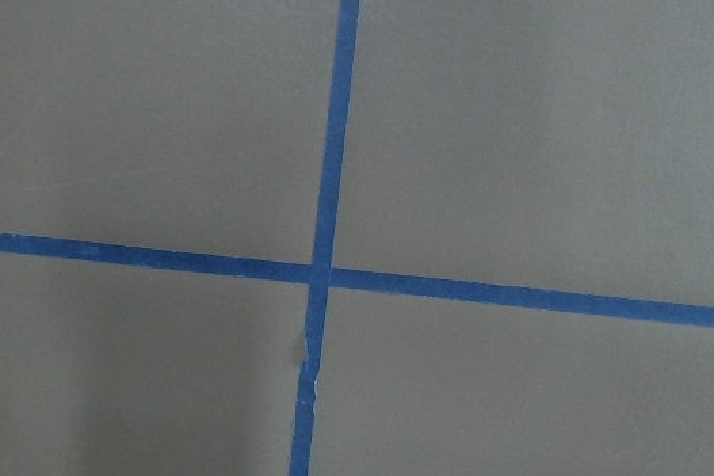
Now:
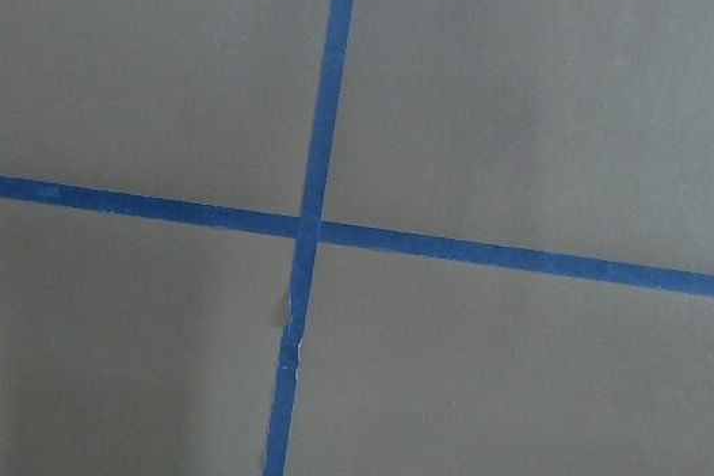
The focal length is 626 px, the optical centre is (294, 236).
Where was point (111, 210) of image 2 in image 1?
[145, 265]
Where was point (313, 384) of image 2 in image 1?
[330, 417]
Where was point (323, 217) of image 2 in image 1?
[333, 264]
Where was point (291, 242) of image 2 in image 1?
[305, 287]
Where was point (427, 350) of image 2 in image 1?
[434, 384]
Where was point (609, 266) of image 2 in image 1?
[601, 301]
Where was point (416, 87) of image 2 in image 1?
[413, 144]
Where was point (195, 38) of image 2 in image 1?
[214, 111]
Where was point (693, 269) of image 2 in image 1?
[683, 301]
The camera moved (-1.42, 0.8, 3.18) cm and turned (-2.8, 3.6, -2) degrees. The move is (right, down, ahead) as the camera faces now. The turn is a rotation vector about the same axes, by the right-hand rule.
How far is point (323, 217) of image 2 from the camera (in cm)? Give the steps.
In image 1: (333, 264)
Lens distortion: small
Without the rotation = (333, 264) rotated by (2.8, -3.6, 2) degrees = (293, 234)
Shift in x = 293 - 323 = -30 px
Pixels from centre = 293 - 294 = -1 px
Depth = (focal length * move right - pixels from centre * move ahead) / shift = (626 * (-1.42) - (-1) * 3.18) / (-30) = (-888.92 - (-3.18)) / (-30) = -885.74 / (-30) = 29.5 cm
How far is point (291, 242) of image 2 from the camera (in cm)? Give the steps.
In image 1: (305, 287)
Lens distortion: small
Without the rotation = (305, 287) rotated by (2.8, -3.6, 2) degrees = (264, 256)
Shift in x = 264 - 291 = -27 px
Pixels from centre = 264 - 294 = -30 px
Depth = (focal length * move right - pixels from centre * move ahead) / shift = (626 * (-1.42) - (-30) * 3.18) / (-27) = (-888.92 - (-95.4)) / (-27) = -793.52 / (-27) = 29.4 cm
